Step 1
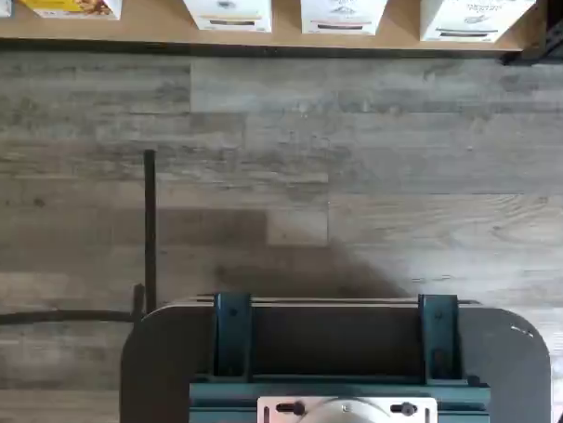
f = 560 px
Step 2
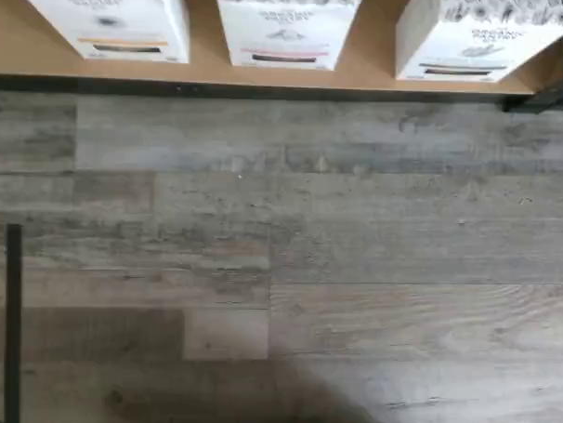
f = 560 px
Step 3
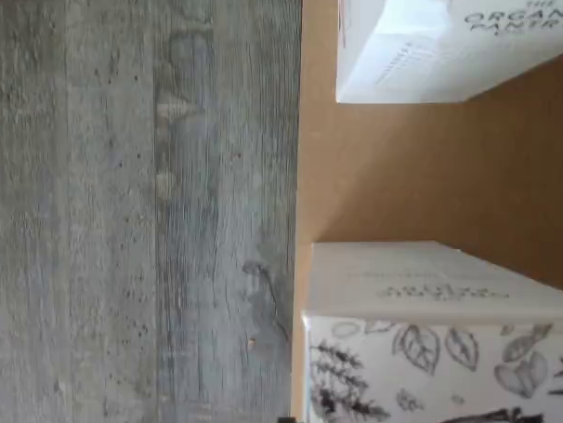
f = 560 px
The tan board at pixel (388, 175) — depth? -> Roughly 11.5in from the viewpoint.
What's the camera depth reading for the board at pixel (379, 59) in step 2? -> I'd estimate 26.2in.
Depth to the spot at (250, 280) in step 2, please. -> 28.0in.
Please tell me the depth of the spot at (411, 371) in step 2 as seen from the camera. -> Its depth is about 27.9in.
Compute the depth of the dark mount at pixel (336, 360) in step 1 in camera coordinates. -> The depth is 25.0in.
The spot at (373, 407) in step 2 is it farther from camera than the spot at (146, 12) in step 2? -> Yep
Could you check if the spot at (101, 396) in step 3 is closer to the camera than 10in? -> Nope
